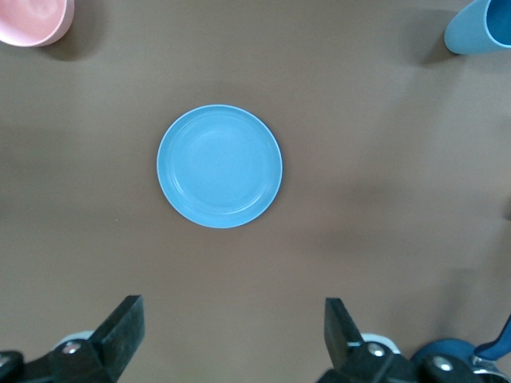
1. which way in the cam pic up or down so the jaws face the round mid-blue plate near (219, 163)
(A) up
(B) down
A
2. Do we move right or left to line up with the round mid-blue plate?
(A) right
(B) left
B
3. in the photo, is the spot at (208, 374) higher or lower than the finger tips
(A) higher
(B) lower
B
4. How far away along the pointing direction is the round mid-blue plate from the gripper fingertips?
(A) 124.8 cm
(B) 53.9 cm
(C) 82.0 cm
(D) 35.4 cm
D
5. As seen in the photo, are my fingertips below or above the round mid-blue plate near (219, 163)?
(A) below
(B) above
A
